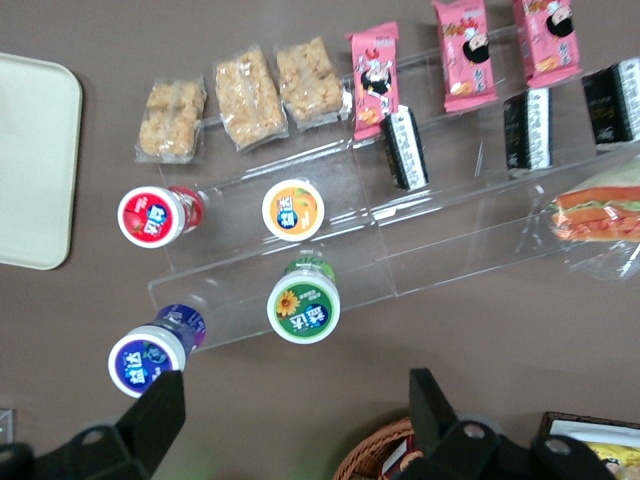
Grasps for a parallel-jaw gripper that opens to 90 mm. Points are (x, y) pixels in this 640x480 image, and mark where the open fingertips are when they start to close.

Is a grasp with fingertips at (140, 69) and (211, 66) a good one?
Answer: No

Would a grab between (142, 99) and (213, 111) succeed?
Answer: Yes

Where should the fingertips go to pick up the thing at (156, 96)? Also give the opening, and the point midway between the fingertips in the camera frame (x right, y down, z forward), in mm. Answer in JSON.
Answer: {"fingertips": [[140, 117], [209, 125]], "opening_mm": 85, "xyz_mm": [-182, -146, 468]}

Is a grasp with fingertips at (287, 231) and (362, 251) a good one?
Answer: No

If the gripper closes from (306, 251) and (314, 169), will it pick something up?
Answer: No

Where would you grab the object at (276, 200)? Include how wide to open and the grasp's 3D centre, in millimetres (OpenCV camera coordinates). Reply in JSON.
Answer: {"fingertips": [[254, 204], [337, 213]], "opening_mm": 79, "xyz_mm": [-27, -30, 370]}

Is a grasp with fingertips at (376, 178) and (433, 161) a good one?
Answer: Yes

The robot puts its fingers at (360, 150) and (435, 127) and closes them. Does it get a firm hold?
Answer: Yes

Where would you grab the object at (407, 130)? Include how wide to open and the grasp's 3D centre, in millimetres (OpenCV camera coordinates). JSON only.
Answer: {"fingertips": [[376, 161], [426, 144]], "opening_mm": 52, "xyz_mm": [78, -88, 388]}

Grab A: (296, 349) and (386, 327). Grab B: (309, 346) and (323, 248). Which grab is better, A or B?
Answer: B

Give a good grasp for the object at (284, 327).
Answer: [[260, 289], [351, 304]]

